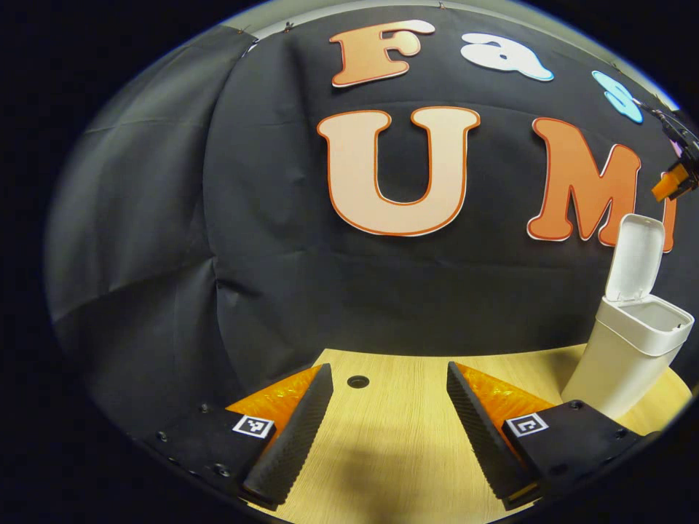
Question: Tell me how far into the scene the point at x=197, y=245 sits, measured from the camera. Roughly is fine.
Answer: around 44 centimetres

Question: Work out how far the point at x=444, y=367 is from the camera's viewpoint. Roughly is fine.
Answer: around 55 centimetres

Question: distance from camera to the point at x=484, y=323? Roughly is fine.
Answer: around 51 centimetres

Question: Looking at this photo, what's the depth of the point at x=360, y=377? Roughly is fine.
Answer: around 57 centimetres

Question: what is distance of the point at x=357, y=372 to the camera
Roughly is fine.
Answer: around 59 centimetres

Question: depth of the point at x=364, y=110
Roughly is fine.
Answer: around 41 centimetres

